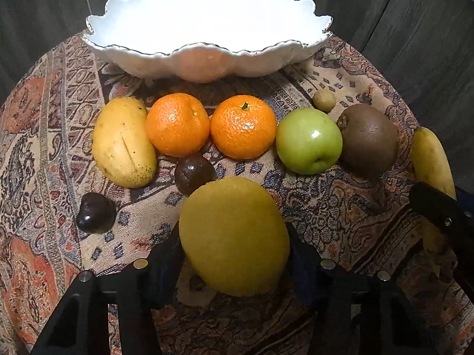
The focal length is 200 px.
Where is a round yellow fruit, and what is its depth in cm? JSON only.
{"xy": [233, 230], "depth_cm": 7.7}
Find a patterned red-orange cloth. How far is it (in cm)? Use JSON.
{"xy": [62, 173], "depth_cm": 12.8}
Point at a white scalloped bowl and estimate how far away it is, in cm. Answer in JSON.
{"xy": [211, 28], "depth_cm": 22.2}
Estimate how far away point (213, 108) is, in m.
0.171
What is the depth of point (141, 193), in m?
0.131
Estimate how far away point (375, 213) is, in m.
0.139
